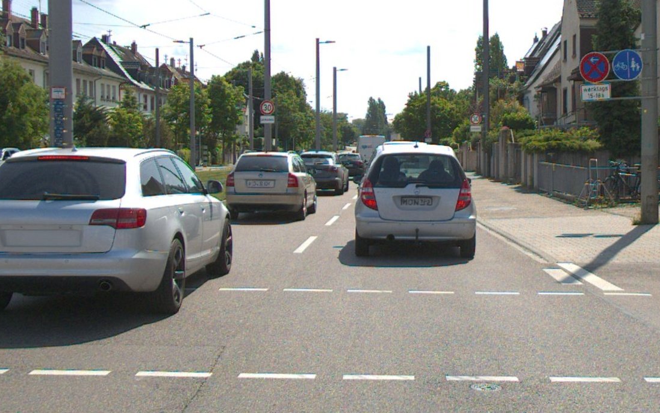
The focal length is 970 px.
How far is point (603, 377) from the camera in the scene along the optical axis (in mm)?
6684

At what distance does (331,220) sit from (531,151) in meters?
16.0

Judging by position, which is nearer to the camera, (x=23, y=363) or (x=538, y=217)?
(x=23, y=363)

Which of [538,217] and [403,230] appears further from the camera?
[538,217]

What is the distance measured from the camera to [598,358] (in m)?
7.29

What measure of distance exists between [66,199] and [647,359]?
4.69m

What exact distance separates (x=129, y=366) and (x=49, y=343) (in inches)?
44.1

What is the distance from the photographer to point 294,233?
1823 cm

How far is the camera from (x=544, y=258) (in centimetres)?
1390

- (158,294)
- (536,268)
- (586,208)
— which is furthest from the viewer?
(586,208)

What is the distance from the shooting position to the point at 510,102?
209 feet

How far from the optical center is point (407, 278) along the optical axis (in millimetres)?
11743

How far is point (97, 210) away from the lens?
8047mm

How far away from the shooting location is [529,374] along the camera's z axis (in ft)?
22.2

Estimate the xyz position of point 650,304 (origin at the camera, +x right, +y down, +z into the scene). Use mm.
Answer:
(3243, 954, 9692)

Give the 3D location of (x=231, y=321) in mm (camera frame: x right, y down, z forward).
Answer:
(-870, 974, 8839)

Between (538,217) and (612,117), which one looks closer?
(538,217)

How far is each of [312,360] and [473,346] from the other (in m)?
1.37

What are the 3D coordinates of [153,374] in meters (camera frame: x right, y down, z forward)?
(-1.21, 1.10, 6.94)

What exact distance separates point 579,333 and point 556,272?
4113 mm

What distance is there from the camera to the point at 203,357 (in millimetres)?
7442

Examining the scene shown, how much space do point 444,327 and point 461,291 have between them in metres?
2.35

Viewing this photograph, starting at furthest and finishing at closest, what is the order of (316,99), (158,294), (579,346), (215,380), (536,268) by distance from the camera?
1. (316,99)
2. (536,268)
3. (158,294)
4. (579,346)
5. (215,380)
